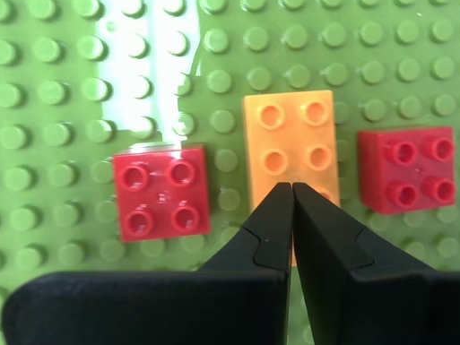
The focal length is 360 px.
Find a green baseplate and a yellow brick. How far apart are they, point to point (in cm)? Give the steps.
Green baseplate: pixel (61, 54), depth ≈ 14.3 cm
Yellow brick: pixel (289, 139), depth ≈ 13.1 cm
Offset across the image ≈ 9.8 cm
Depth offset = 14.3 - 13.1 = 1.2 cm
Total distance = sqrt(offset across the image^2 + depth offset^2) = sqrt(9.8^2 + 1.2^2) = 9.9 cm
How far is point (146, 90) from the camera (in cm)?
14.7
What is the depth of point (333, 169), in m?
0.133
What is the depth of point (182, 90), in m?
0.148
